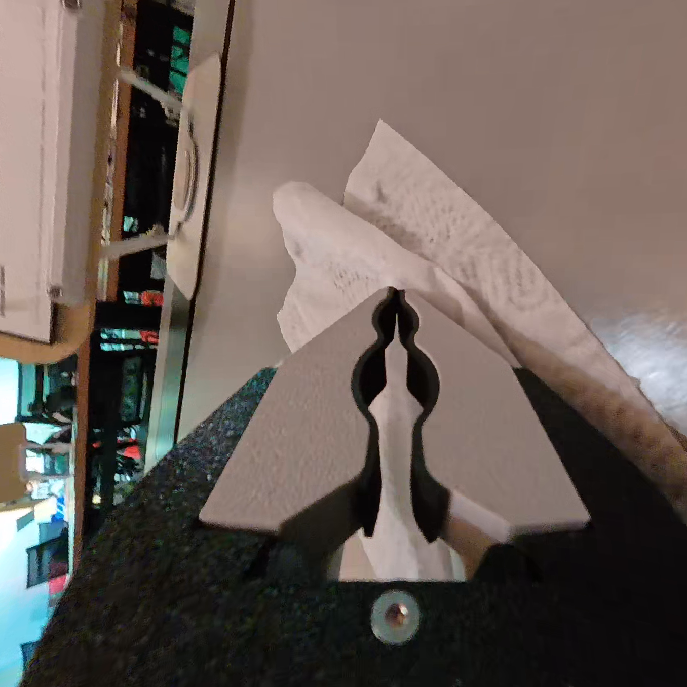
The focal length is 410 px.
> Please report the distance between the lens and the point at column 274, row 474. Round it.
About 0.07 m
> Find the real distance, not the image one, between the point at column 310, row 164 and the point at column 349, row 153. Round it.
About 0.04 m
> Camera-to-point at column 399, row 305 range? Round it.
About 0.13 m
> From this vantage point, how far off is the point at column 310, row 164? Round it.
About 0.23 m
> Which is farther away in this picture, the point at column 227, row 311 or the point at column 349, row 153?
The point at column 227, row 311
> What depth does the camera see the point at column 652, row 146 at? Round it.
About 0.08 m
